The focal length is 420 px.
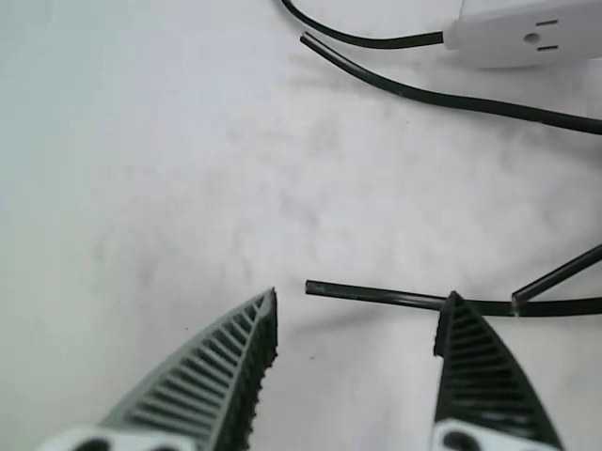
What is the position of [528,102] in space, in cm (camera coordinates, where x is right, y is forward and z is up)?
(8.7, 16.3, 4.7)

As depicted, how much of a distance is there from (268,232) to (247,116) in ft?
0.201

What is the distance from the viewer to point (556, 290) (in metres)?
0.142

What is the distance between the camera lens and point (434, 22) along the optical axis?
187 mm

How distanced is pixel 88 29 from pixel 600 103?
0.910 ft

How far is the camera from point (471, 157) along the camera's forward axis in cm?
16.4

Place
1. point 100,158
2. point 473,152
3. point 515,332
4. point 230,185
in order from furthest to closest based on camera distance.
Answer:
1. point 100,158
2. point 230,185
3. point 473,152
4. point 515,332

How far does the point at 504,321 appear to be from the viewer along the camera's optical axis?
14.4 cm

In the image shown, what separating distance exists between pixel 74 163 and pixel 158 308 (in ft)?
0.338

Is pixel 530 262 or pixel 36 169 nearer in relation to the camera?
pixel 530 262

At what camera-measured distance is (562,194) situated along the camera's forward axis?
14.9 cm

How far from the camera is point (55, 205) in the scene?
22.8 cm

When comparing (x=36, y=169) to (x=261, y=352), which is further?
(x=36, y=169)

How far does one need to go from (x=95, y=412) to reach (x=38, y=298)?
0.068 metres

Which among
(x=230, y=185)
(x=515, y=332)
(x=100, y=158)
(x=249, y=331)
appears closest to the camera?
(x=249, y=331)

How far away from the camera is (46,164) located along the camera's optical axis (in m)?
0.240

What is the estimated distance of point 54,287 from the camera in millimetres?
210

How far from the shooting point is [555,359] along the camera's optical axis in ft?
0.445

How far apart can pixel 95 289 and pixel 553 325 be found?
0.190m

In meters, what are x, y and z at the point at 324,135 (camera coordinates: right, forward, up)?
(0.011, 0.187, 0.040)

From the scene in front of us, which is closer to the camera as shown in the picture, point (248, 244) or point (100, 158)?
point (248, 244)

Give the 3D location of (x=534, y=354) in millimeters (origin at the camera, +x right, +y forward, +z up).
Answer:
(76, 138, -42)
